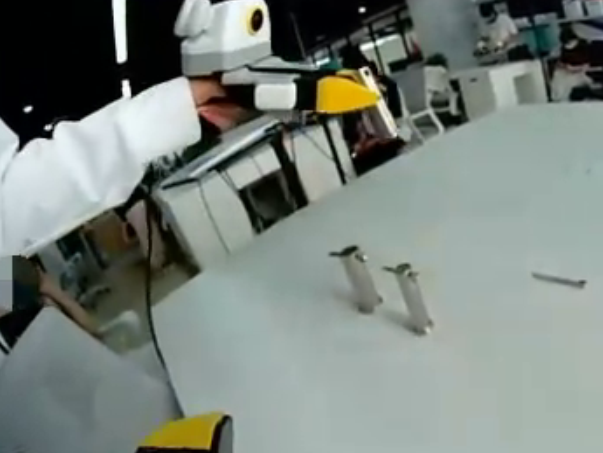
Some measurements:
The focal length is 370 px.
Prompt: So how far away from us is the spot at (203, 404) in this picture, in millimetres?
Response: About 321mm from the camera.

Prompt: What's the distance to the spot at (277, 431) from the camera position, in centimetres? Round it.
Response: 26cm.

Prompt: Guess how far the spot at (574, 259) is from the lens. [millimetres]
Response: Somewhere near 273mm.

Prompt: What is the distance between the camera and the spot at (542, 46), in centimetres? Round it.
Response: I'd say 295cm.

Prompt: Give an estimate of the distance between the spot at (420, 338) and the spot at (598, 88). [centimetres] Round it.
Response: Around 452cm, point to point.

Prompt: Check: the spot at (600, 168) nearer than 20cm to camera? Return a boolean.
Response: False

